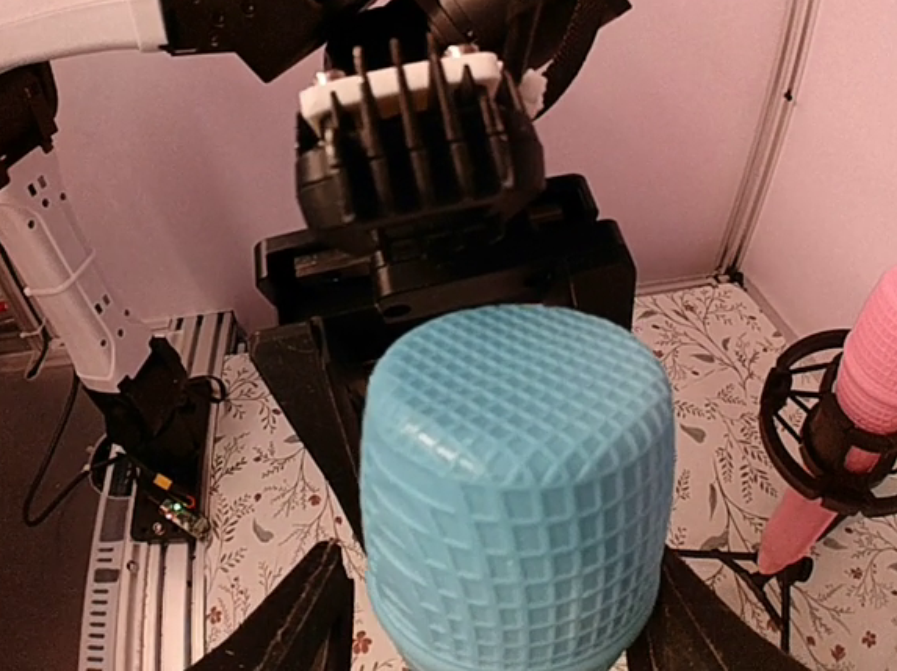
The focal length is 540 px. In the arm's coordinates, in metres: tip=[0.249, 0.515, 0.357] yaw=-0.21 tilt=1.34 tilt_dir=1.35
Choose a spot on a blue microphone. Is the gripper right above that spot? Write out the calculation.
Blue microphone: pixel (520, 429)
Spot straight below the gripper: (486, 565)
Gap right in the image: about 0.001 m
Gap up in the image: about -0.006 m (measured in the arm's xy plane; from this camera angle, the point appears above the landing spot)
Image right, in the arm's axes = (cos(yaw), sin(yaw)) = (cos(-0.21), sin(-0.21)) = (0.978, -0.208)
Image up, in the arm's axes = (-sin(yaw), cos(yaw)) = (0.208, 0.978)
Move = gap right * image right + gap up * image up = 0.001 * (0.978, -0.208) + (-0.006) * (0.208, 0.978) = (0.000, -0.006) m
Target = tip + move = (0.249, 0.515) + (0.000, -0.006) = (0.249, 0.509) m
Distance to move = sqrt(0.000^2 + (-0.006)^2) = 0.006 m
Lined up (within 0.02 m)? 0.006 < 0.02, so yes
